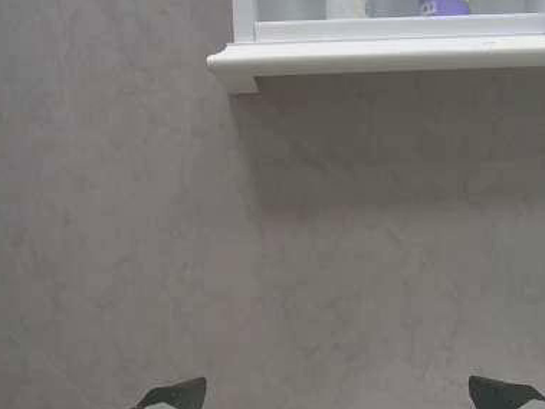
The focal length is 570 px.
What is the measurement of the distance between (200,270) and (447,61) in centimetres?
31.0

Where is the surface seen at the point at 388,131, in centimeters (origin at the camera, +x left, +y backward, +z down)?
(-11.8, -56.9, -7.3)

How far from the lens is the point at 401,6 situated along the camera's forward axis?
56.3 cm

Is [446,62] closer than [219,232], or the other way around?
[446,62]

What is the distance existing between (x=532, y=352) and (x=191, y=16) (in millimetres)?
492

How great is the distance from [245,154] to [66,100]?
0.604 feet

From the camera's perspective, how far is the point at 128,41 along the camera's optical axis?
578 mm

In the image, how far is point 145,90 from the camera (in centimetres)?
57.9

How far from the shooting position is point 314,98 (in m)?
0.571

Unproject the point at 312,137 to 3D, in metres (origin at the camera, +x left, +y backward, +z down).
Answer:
(-0.042, -0.573, -0.066)

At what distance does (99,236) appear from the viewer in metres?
0.588

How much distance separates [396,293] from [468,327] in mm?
86

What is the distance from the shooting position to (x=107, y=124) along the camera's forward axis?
0.582 m

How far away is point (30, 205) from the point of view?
23.21 inches

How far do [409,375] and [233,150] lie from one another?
0.979ft

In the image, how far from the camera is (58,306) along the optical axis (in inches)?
23.35

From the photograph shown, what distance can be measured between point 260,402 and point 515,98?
0.410 metres

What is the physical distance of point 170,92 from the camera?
0.578 metres

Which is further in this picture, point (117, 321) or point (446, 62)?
point (117, 321)

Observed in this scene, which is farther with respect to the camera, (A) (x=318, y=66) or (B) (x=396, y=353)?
(B) (x=396, y=353)

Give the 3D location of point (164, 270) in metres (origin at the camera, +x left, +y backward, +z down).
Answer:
(0.110, -0.587, 0.068)
